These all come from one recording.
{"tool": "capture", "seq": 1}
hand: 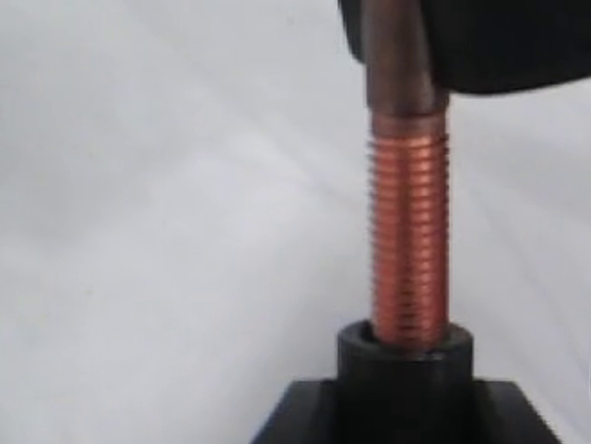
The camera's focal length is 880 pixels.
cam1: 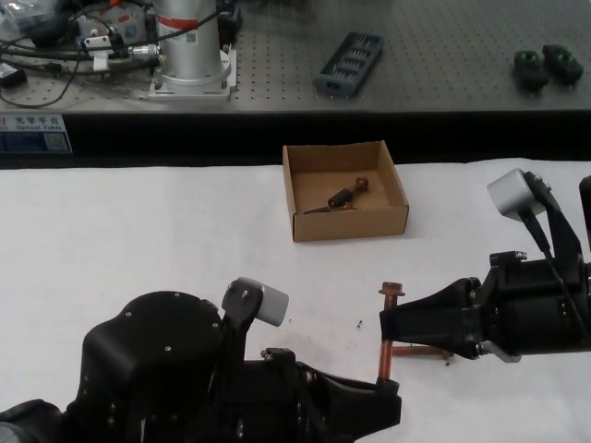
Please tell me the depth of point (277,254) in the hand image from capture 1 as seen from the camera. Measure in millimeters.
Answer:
324 mm
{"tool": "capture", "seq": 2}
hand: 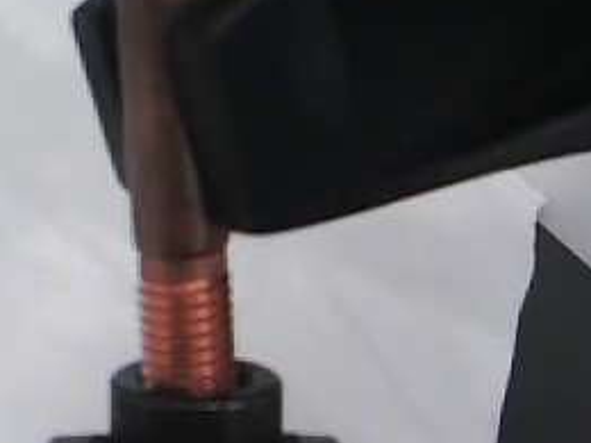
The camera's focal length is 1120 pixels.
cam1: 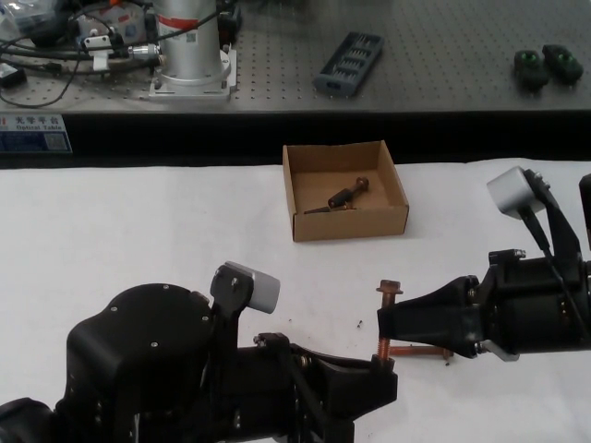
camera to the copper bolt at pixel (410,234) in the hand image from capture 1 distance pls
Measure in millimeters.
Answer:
103 mm
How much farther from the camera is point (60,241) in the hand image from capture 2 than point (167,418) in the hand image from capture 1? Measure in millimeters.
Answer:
103 mm
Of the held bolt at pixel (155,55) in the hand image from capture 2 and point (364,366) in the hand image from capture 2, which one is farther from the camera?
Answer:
point (364,366) in the hand image from capture 2
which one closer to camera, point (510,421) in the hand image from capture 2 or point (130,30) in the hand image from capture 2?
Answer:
point (130,30) in the hand image from capture 2
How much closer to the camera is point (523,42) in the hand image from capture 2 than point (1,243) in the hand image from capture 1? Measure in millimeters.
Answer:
150 mm
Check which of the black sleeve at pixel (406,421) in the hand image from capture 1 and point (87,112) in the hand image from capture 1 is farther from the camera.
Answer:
point (87,112) in the hand image from capture 1
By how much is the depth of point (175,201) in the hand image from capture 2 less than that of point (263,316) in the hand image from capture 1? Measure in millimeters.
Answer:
197 mm
